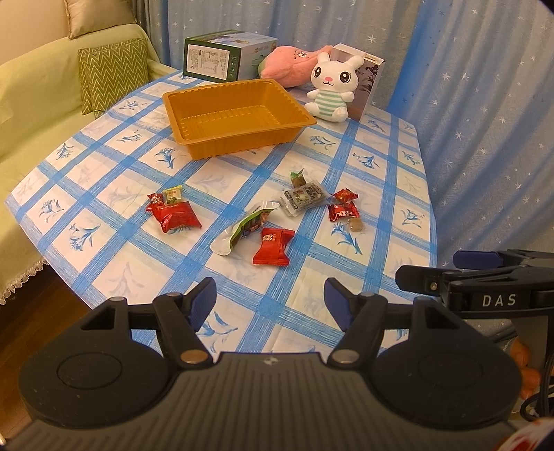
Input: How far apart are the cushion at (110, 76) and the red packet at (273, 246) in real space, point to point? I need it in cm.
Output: 130.9cm.
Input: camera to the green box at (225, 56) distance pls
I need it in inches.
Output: 24.3in.
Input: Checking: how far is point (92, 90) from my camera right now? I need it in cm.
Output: 97.6cm.
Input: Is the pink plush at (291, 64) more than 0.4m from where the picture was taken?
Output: Yep.
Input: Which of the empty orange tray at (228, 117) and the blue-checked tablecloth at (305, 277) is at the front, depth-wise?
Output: The blue-checked tablecloth.
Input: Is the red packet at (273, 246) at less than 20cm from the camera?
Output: Nope.
